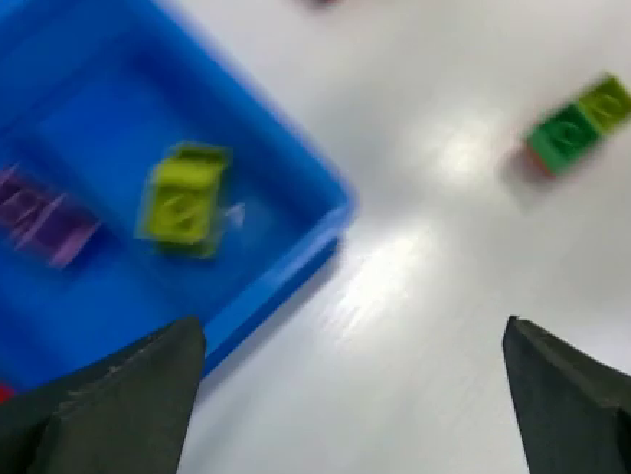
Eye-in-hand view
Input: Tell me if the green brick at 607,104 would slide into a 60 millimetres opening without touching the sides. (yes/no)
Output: Yes.
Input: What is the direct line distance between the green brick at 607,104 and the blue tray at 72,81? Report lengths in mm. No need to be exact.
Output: Roughly 322 millimetres.
